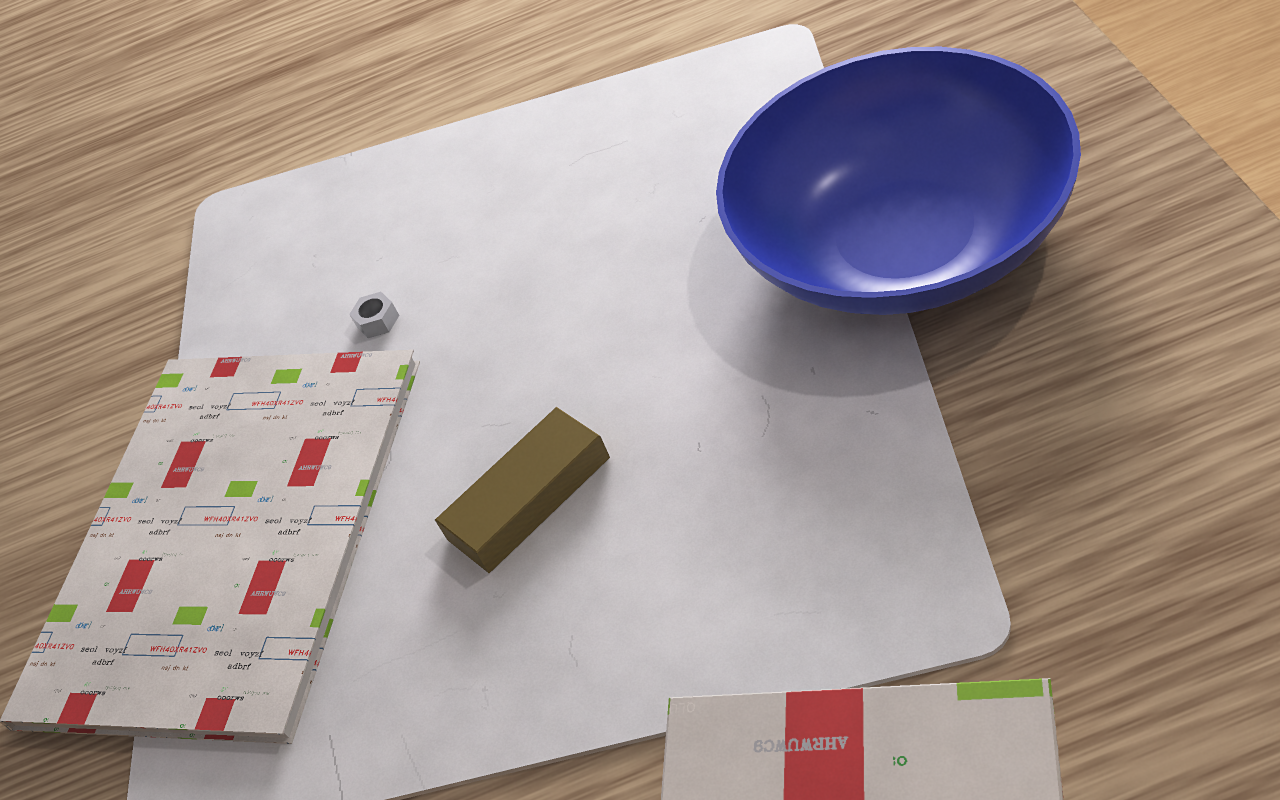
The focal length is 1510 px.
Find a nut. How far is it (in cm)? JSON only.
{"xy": [372, 308], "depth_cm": 74.4}
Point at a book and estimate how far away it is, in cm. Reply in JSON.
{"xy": [219, 551], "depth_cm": 66.1}
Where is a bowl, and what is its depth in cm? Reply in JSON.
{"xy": [899, 179], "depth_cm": 70.6}
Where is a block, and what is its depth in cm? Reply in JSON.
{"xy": [522, 489], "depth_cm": 62.9}
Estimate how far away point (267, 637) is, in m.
0.624
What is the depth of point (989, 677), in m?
0.542
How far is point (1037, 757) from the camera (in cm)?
43.3
